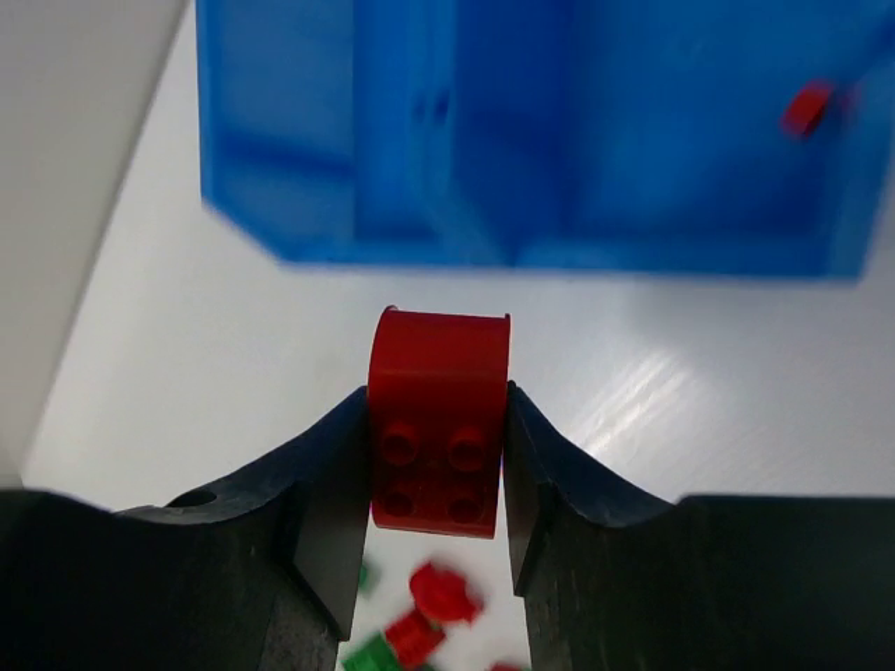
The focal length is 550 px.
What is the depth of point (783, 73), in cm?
24.8
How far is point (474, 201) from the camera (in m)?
0.238
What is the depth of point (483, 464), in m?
0.131
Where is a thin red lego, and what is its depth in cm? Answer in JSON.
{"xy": [437, 392], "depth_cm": 12.7}
